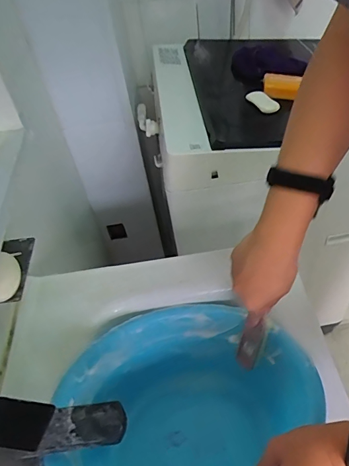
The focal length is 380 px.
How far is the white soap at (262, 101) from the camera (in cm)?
88.0
